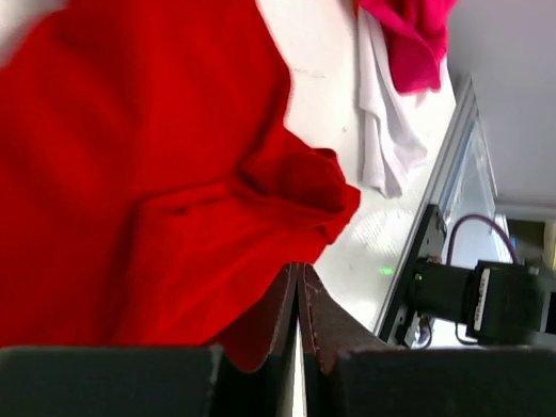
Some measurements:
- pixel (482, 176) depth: 691mm
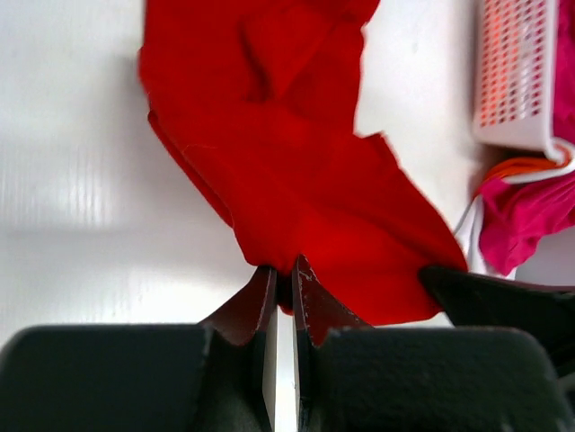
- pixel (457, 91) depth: 469mm
